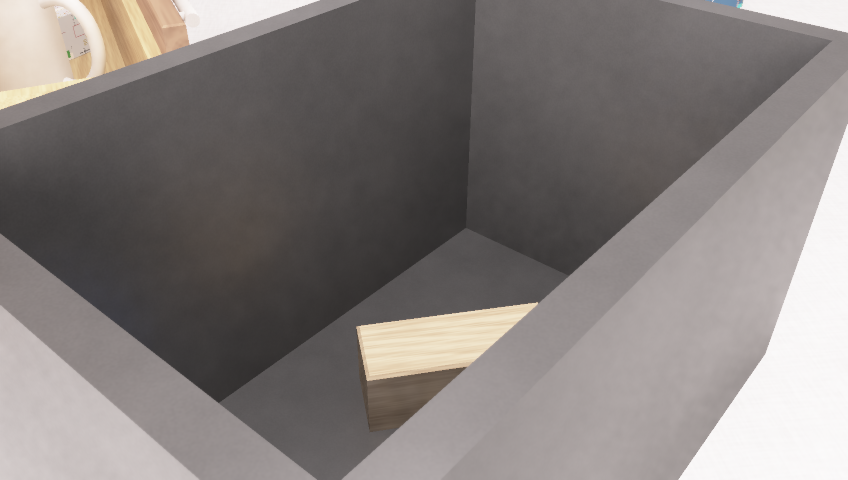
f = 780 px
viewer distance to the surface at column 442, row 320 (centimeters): 36.6
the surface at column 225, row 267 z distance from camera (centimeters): 34.0
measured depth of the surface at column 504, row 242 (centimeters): 47.5
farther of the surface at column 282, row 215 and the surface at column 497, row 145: surface at column 497, row 145
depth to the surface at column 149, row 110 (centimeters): 28.0
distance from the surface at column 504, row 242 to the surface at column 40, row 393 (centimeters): 32.3
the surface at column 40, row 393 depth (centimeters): 18.6
